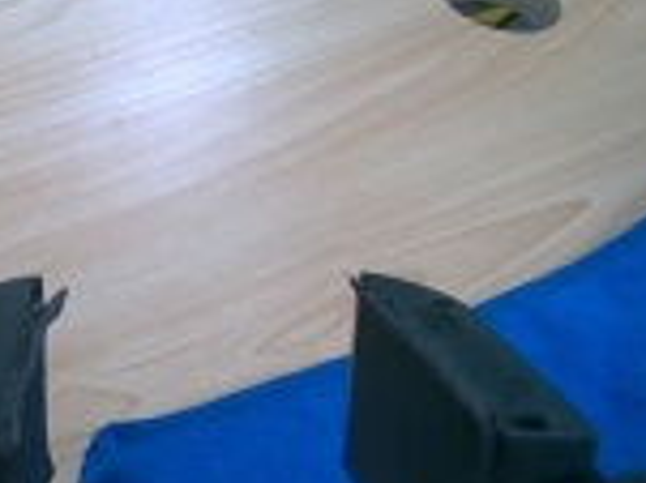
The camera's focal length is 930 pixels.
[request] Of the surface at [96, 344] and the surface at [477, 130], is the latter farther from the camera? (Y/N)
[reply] Y
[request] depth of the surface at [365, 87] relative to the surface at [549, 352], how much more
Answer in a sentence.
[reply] Measured from the camera, the surface at [365, 87] sits behind the surface at [549, 352] by 7.5 centimetres.
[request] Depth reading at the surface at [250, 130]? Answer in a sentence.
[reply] Measured from the camera, the surface at [250, 130] is 32.4 centimetres away.
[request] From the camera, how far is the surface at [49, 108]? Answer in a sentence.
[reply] The surface at [49, 108] appears at a camera distance of 31.0 centimetres.
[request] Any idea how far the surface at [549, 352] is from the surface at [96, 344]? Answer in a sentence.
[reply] The estimated distance from the surface at [96, 344] to the surface at [549, 352] is 12.7 centimetres.
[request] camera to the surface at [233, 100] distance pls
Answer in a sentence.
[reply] Measured from the camera, the surface at [233, 100] is 33.3 centimetres away.
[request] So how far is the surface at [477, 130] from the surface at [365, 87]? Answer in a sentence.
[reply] In the real scene, the surface at [477, 130] and the surface at [365, 87] are separated by 4.2 centimetres, point to point.
